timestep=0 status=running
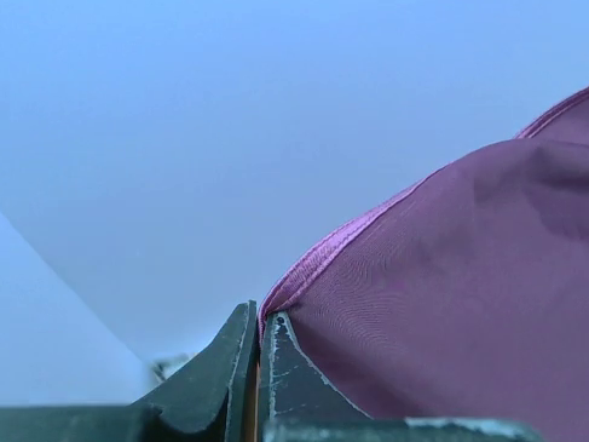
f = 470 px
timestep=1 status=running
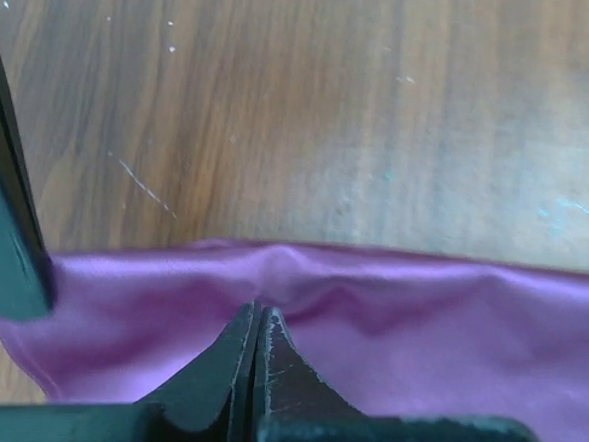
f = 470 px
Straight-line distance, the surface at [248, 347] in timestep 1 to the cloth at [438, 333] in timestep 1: 83 millimetres.
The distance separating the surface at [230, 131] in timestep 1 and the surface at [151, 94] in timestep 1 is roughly 42 millimetres.
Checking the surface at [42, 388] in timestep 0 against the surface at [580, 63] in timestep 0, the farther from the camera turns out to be the surface at [580, 63] in timestep 0.
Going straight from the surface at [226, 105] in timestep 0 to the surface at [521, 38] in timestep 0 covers 326 millimetres.
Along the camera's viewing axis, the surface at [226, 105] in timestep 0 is 485 millimetres out.
